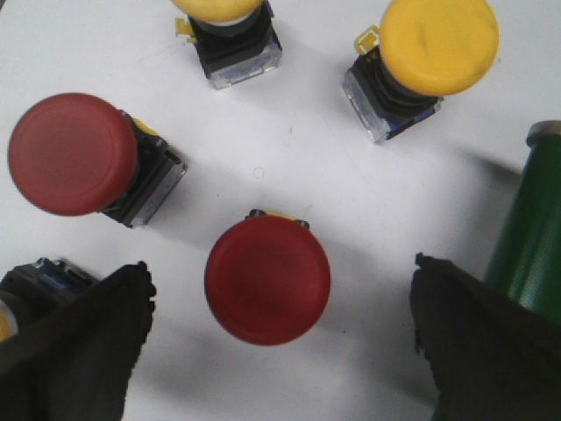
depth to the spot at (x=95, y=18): 213mm
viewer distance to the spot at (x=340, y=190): 207mm
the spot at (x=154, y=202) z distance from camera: 192mm
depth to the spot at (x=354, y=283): 203mm
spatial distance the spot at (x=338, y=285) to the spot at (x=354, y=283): 7mm
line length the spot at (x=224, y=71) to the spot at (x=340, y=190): 77mm
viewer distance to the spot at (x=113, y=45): 212mm
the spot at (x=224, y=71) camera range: 193mm
